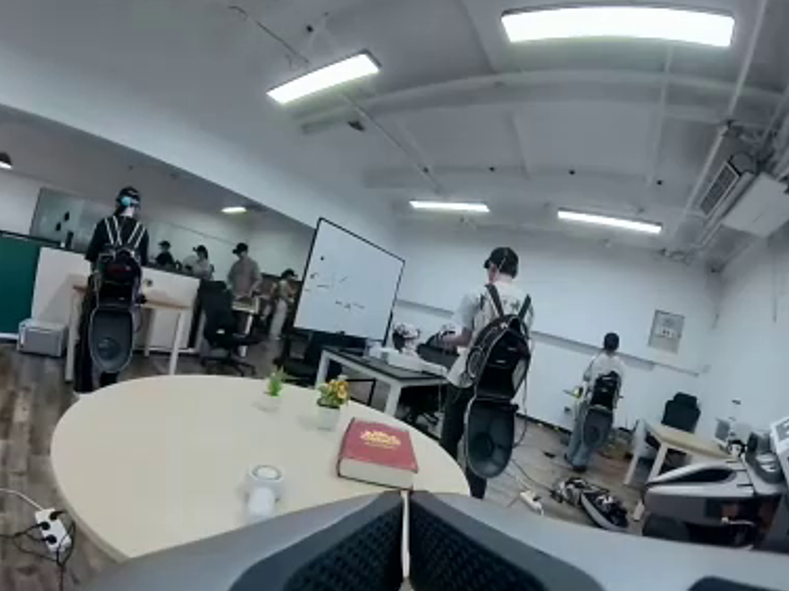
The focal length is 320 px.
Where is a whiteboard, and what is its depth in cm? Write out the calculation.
Pixel: (351, 281)
Edge pixels: (338, 332), (362, 239)
Apparent size = sqrt((362 - 338)^2 + (332 - 239)^2) = 96 px
True size ≈ 87.3 cm
Distance from the camera = focal length * true size / apparent size = 320 * 87.3 / 96 = 291.0 cm
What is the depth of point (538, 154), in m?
3.378
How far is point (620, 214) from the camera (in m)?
3.170
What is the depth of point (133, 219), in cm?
183.8
